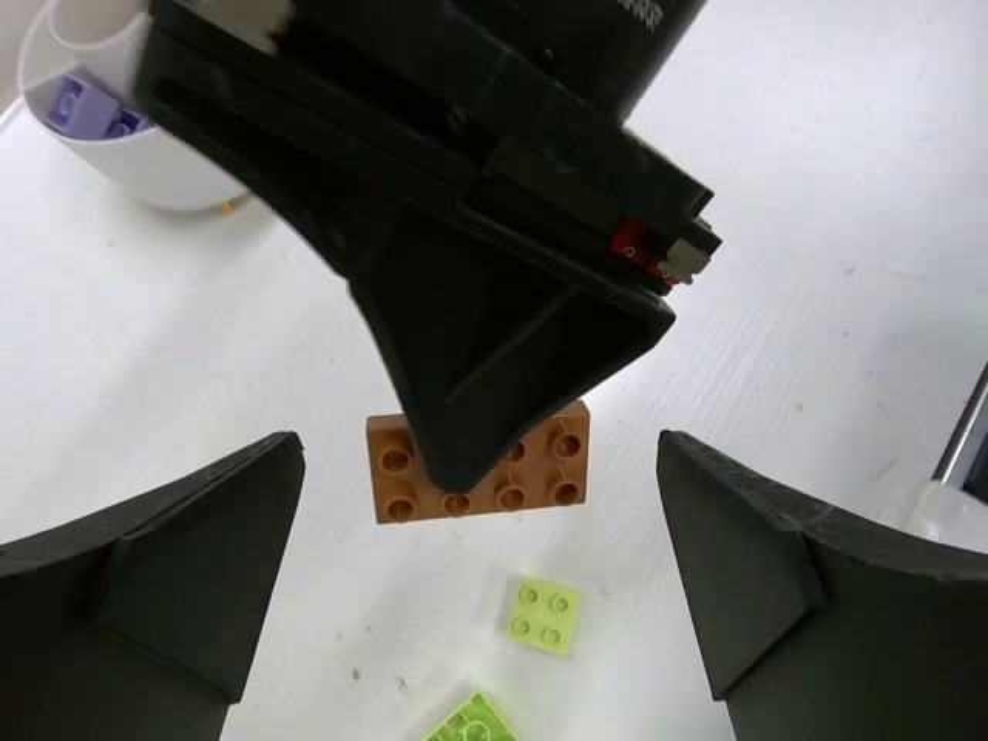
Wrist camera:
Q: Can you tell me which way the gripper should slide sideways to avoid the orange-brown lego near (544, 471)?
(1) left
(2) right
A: (1) left
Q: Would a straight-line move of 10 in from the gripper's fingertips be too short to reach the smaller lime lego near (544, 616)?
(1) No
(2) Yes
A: (1) No
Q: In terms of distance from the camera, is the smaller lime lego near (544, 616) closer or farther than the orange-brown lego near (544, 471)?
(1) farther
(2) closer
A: (1) farther
